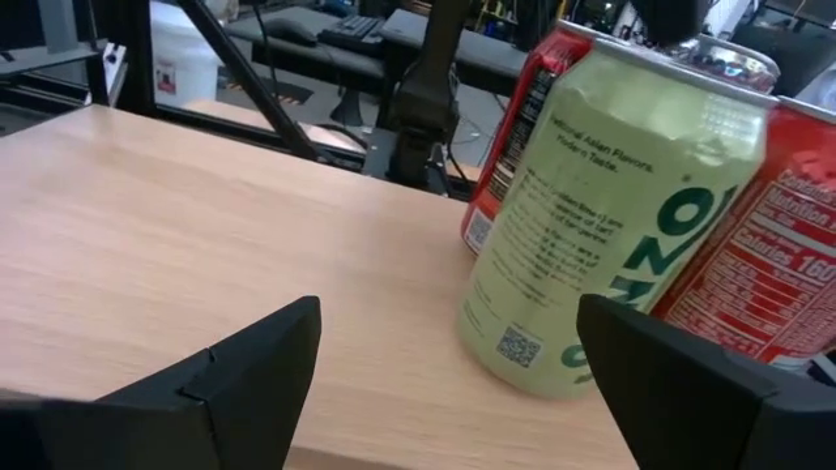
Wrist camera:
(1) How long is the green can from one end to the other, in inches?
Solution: about 4.9 in
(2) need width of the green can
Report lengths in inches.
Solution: about 2.5 in
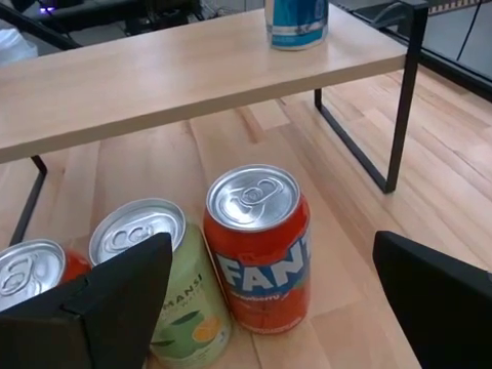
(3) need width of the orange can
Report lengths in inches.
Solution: about 2.3 in
